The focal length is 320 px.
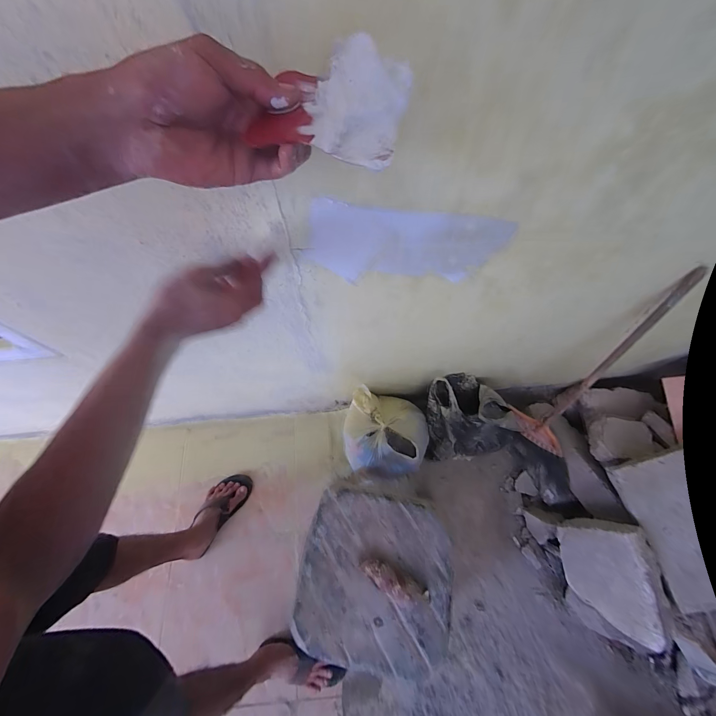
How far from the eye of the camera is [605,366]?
2.526ft

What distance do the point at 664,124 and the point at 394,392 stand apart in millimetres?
802

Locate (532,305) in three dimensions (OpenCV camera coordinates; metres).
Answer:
(0.361, -0.109, 0.661)

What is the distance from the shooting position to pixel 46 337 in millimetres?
632

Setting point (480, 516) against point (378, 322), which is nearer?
point (378, 322)

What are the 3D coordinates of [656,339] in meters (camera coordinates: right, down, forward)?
(0.843, -0.053, 0.904)

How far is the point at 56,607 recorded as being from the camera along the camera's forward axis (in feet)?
2.02

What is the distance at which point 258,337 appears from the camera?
69.4 cm

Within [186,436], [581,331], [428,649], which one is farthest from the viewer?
[186,436]

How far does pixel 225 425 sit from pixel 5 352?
616 mm

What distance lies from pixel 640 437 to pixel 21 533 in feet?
4.28

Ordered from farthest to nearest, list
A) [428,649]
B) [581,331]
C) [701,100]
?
[581,331] → [428,649] → [701,100]

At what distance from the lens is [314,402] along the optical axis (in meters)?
1.07

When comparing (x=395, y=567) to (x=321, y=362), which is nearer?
(x=395, y=567)

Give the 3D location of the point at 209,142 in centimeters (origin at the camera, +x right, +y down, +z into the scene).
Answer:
(-11.0, -16.1, 23.8)

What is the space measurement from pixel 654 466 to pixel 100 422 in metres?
1.14

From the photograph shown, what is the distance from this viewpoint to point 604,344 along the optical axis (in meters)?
0.83

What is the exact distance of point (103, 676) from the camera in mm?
477

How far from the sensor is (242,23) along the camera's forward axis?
0.858ft

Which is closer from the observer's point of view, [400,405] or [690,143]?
[690,143]

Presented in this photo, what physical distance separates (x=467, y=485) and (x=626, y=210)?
0.86 m

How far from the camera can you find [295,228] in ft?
1.43

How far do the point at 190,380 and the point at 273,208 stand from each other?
2.070ft
